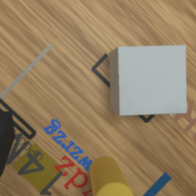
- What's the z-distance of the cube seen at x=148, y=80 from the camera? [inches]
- The distance from the camera to the cube seen at x=148, y=80 is 8.2 in.
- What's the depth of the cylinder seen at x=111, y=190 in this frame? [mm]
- From where the picture was taken, the cylinder seen at x=111, y=190 is about 194 mm away.
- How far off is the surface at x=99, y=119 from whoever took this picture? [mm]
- From where the picture was taken, the surface at x=99, y=119 is about 256 mm away.
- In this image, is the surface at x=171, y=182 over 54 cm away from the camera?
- No
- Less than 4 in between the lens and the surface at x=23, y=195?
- No
